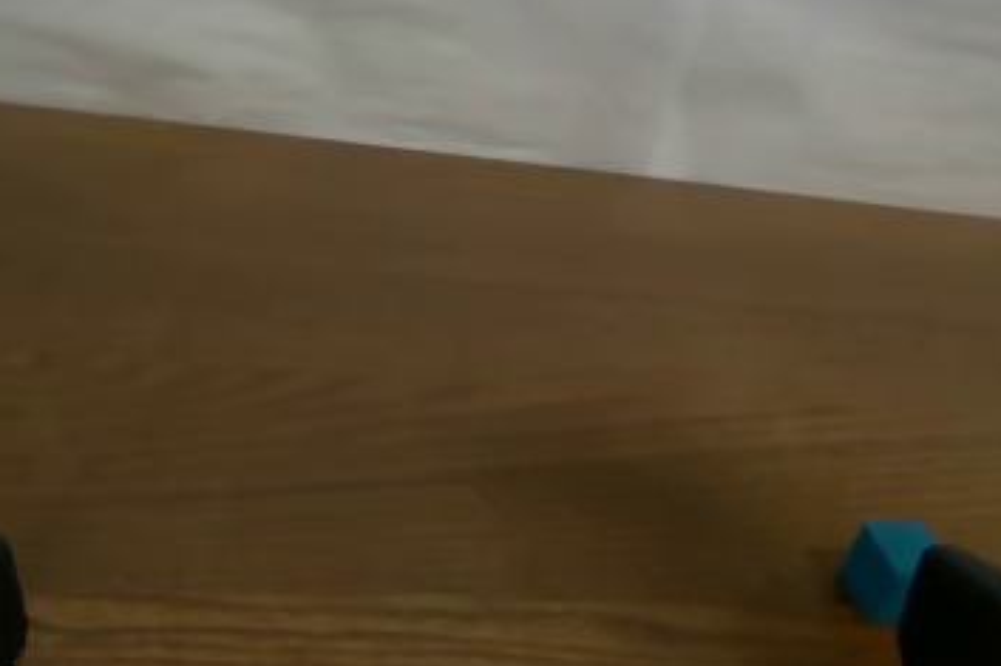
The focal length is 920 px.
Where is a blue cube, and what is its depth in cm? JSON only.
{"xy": [888, 548], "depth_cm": 34.3}
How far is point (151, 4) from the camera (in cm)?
57.9
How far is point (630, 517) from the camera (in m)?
0.368
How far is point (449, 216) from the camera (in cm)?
56.7
